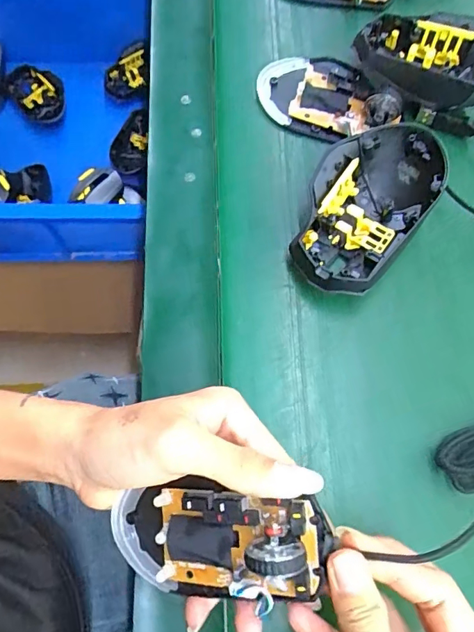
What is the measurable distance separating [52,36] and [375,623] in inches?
33.89

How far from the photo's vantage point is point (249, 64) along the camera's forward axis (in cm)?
38.0

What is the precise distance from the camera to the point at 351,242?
12.72 inches

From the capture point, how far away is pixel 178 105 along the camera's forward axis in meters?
0.367

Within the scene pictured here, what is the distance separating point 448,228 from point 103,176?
1.606ft

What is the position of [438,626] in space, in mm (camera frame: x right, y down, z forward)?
(85, 131, 202)

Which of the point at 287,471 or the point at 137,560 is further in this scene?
the point at 137,560

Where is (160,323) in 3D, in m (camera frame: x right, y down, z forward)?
(-0.050, 0.005, 0.315)

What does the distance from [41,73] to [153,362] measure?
64.6cm

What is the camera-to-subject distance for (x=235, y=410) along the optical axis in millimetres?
244

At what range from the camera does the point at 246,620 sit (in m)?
0.223

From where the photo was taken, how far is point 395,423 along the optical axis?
0.971ft

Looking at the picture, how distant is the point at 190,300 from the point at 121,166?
0.480 m

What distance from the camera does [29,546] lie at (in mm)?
305

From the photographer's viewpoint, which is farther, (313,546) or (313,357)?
(313,357)

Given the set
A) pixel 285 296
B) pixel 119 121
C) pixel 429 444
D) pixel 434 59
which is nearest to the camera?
pixel 429 444

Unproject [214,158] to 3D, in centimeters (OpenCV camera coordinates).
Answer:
(-1.7, -11.7, 35.7)

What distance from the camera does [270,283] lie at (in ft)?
1.072

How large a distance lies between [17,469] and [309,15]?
1.328 ft

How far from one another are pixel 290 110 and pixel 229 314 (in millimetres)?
162

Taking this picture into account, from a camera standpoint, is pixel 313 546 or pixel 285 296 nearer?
pixel 313 546

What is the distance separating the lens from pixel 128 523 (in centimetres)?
25.8

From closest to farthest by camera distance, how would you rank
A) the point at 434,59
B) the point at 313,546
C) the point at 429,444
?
the point at 313,546 → the point at 429,444 → the point at 434,59
